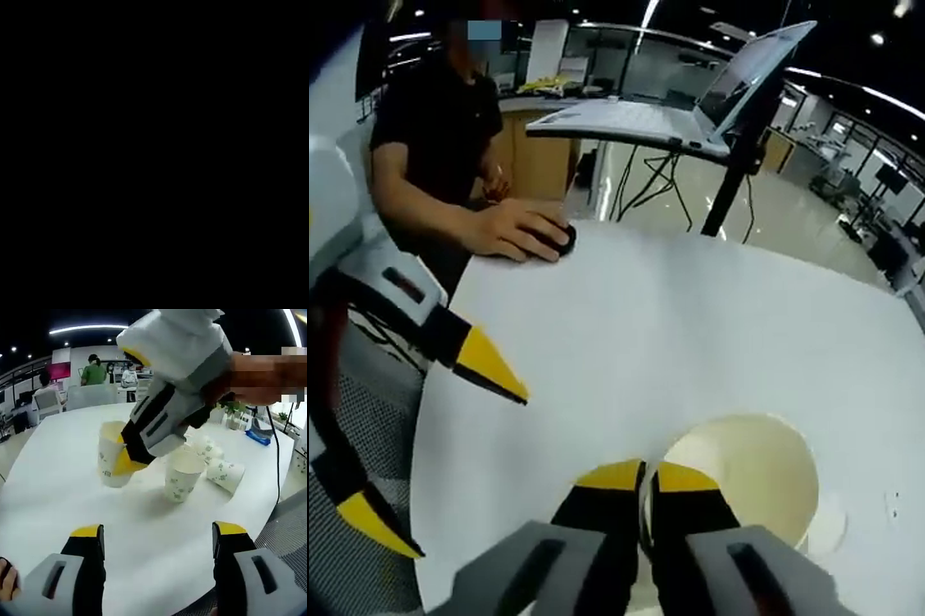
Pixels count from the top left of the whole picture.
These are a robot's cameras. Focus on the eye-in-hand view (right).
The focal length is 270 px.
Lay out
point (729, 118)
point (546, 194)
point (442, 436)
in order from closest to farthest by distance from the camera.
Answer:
point (442, 436) → point (729, 118) → point (546, 194)

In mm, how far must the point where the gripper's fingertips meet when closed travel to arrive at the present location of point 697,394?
139

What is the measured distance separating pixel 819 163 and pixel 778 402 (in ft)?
16.395

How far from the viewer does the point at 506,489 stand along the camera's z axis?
16.9cm

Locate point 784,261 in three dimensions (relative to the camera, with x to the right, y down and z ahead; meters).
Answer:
(0.311, -0.095, 0.432)

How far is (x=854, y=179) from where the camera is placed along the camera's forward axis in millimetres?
3082

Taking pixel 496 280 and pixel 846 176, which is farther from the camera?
pixel 846 176

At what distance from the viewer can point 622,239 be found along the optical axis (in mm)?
382

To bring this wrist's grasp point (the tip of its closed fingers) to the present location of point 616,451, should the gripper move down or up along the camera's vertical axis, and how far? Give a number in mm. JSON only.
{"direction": "down", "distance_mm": 55}

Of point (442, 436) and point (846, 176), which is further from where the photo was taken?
point (846, 176)

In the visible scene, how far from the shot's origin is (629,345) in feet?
0.892

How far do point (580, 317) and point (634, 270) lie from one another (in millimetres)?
102

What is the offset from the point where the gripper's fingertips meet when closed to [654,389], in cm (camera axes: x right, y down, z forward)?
(1.1, 1.2, 12.5)

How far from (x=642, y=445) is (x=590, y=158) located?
81.00 inches

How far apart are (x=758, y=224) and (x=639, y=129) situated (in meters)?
2.278

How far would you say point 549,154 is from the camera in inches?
56.65

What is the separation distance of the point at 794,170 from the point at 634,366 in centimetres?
480.4

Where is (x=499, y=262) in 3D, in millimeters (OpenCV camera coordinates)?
(-152, -60, 323)

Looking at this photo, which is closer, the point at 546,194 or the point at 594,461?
the point at 594,461

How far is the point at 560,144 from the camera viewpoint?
1389 mm

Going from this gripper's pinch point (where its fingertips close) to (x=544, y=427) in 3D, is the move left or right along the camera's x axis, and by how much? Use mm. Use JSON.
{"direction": "left", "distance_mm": 89}

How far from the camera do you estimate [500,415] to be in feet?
0.685

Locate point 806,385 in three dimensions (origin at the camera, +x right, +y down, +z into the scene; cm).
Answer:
(23.8, 9.5, 26.9)

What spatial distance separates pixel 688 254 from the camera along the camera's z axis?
0.383 m

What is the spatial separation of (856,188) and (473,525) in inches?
236.47

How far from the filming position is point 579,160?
185.0 cm

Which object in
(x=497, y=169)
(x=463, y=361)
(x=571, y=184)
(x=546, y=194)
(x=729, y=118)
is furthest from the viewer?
(x=571, y=184)
